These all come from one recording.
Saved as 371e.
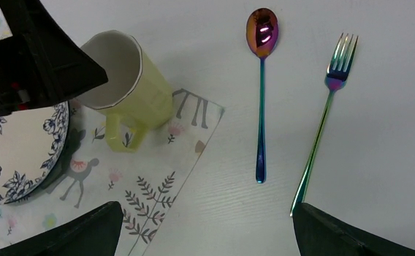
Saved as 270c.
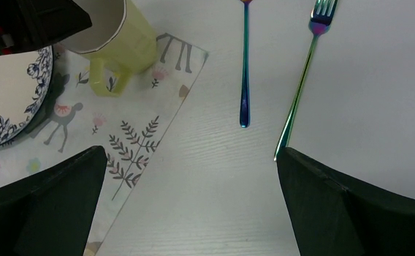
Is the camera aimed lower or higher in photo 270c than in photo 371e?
lower
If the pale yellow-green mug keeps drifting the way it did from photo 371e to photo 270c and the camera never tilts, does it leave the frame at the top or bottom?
top
